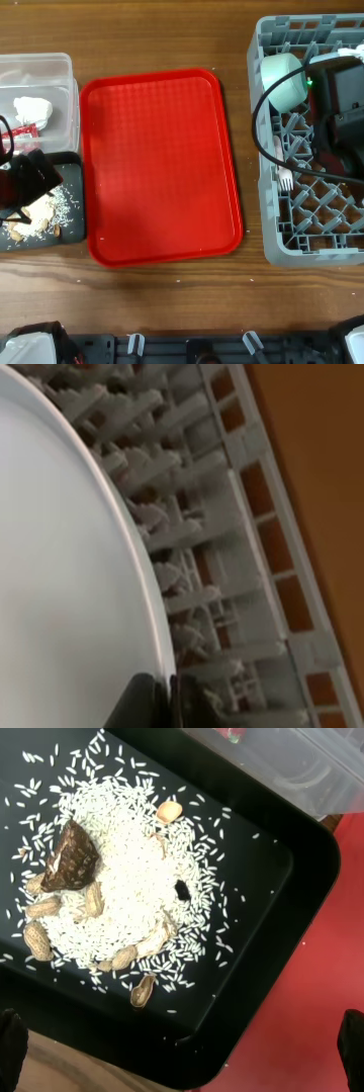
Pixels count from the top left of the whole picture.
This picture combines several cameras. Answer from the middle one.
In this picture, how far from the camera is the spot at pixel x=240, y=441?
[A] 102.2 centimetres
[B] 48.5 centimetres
B

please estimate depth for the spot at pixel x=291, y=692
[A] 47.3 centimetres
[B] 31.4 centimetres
A

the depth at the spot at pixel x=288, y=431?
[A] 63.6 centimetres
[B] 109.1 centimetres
A

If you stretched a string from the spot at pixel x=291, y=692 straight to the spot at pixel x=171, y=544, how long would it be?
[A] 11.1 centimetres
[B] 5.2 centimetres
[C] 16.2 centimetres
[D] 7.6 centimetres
C

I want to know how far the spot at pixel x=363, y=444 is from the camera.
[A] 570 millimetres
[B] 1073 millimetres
A

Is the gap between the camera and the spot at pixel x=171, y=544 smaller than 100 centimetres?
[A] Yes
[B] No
A

